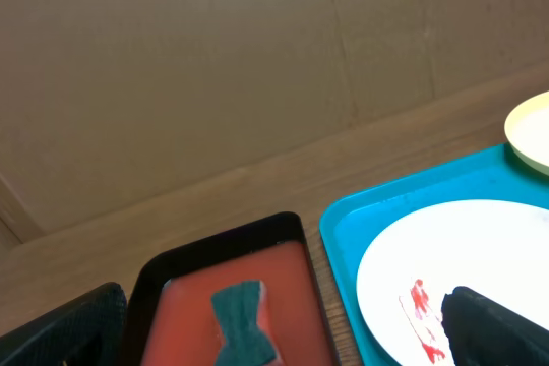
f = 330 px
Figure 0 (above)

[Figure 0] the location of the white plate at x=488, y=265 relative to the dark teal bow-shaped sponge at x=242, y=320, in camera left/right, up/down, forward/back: 20.5 cm right, 4.8 cm up and 0.7 cm back
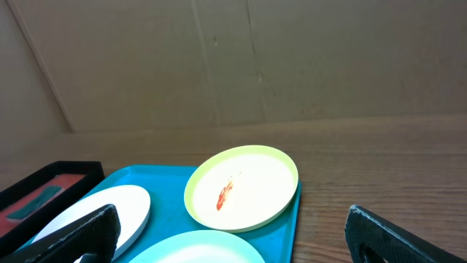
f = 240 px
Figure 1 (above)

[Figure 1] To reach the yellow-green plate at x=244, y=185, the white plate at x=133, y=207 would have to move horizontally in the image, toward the right.
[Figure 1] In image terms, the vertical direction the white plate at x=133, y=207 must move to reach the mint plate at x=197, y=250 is down.
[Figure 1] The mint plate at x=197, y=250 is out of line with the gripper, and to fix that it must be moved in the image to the right.
